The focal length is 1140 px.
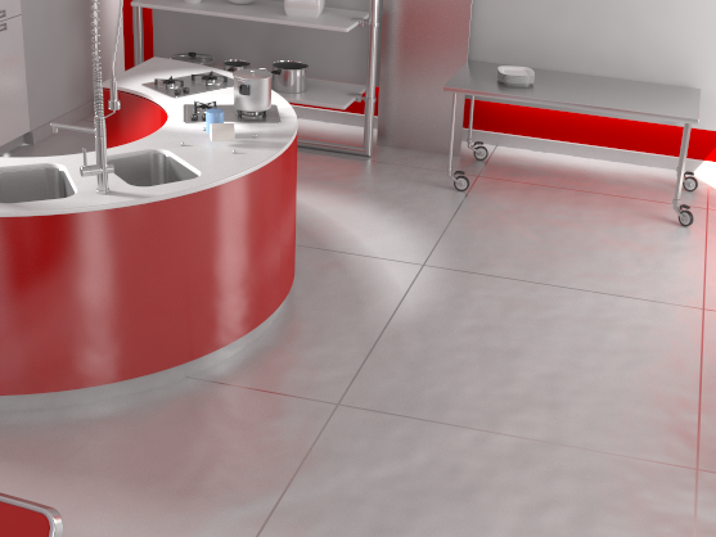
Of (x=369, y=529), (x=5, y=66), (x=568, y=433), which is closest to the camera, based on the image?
(x=369, y=529)

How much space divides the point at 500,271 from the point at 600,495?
6.58ft

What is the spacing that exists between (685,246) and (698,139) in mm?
1401

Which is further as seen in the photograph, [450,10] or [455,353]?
[450,10]

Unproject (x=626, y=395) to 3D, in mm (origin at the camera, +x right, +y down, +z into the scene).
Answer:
(1190, 562, 4998)

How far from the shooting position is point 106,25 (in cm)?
835

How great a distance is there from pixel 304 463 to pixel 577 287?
2.15 metres

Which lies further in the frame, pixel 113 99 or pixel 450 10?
pixel 450 10

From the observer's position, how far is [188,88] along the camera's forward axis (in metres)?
5.85

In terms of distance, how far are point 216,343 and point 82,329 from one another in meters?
0.63

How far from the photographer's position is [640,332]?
555cm

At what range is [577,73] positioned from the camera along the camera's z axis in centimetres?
736

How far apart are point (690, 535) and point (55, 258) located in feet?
8.52

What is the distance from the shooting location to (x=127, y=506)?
4.21 m

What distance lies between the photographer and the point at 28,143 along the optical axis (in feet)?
25.2

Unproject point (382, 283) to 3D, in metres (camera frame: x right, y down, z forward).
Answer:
(0.13, 0.08, 5.95)

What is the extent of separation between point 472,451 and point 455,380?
55cm

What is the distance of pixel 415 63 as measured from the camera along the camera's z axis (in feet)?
25.1

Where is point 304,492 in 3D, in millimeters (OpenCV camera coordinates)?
(-196, 830, 4303)

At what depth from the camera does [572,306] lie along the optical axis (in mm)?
5776

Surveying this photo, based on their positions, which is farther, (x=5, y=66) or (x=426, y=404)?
(x=5, y=66)

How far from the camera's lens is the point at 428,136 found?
783cm

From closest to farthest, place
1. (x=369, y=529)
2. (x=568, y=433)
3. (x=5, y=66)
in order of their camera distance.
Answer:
(x=369, y=529) → (x=568, y=433) → (x=5, y=66)
